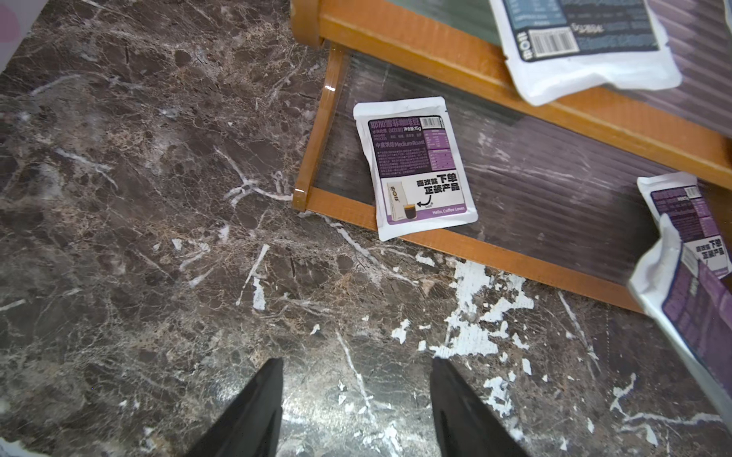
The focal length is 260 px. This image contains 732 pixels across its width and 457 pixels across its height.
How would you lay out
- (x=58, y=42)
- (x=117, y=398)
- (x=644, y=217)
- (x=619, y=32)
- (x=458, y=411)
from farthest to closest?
(x=644, y=217) → (x=58, y=42) → (x=117, y=398) → (x=619, y=32) → (x=458, y=411)

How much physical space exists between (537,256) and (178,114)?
388mm

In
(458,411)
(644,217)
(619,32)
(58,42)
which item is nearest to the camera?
(458,411)

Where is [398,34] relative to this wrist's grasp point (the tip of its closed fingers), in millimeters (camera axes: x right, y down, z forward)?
(17, -126, 12)

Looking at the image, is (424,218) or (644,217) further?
(644,217)

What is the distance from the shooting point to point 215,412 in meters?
0.212

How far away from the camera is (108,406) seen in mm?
203

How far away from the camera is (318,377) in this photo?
0.741 ft

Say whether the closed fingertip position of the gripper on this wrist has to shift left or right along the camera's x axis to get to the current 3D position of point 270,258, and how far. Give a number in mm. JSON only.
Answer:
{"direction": "left", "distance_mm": 80}

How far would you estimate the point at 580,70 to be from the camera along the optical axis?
0.335ft

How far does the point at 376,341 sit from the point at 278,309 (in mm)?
94

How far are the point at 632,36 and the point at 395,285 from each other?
0.207 metres

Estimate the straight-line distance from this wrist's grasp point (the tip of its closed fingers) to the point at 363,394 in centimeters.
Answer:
16.0

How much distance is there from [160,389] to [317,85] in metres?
0.296

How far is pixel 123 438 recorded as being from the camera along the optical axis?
0.659ft

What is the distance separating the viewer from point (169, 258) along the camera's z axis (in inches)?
8.87

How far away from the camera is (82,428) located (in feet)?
0.650

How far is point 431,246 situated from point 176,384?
243mm

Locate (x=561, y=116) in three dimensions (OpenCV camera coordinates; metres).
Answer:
(0.093, -0.047, 0.116)

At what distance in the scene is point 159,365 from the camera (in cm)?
21.2

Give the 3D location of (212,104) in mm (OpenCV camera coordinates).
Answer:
(-142, -113, 251)

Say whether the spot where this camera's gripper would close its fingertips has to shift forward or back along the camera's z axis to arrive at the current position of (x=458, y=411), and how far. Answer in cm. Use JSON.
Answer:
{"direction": "back", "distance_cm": 2.5}

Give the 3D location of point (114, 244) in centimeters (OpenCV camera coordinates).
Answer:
(-20.9, 1.4, 22.1)

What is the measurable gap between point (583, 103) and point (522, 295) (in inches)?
8.05

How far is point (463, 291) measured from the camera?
0.846 ft

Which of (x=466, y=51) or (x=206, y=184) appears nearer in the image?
(x=466, y=51)

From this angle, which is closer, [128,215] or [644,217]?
[128,215]
